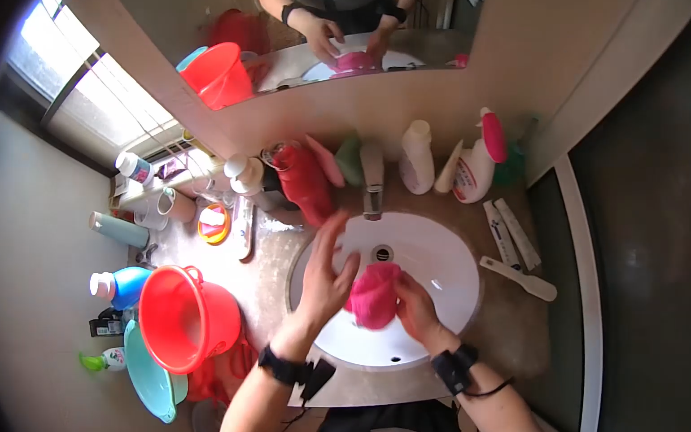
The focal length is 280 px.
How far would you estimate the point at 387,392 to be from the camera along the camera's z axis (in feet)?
1.583

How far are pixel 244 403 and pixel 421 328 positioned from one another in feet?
0.990

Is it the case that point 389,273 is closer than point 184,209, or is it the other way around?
point 389,273

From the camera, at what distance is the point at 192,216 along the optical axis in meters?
0.707

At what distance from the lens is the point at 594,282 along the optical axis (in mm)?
327

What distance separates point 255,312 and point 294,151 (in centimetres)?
38.6

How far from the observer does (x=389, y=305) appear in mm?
468

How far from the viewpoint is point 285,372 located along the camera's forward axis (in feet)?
1.055

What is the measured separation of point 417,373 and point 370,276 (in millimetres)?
234

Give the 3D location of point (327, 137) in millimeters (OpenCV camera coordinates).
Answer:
(-37, -148, 507)

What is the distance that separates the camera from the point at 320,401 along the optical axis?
0.505 metres

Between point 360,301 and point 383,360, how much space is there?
7.75 inches

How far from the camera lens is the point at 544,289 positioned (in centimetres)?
45.6

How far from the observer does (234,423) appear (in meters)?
0.269

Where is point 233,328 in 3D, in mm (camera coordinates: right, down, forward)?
(-261, 243, 549)

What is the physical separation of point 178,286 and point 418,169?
23.41 inches

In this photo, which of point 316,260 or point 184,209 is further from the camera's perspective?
point 184,209

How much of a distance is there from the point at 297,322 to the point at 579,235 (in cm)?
51.3

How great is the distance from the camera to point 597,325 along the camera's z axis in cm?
30.5

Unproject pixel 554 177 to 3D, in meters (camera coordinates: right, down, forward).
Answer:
(0.432, -0.093, 0.457)

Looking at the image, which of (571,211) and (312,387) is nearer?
(312,387)
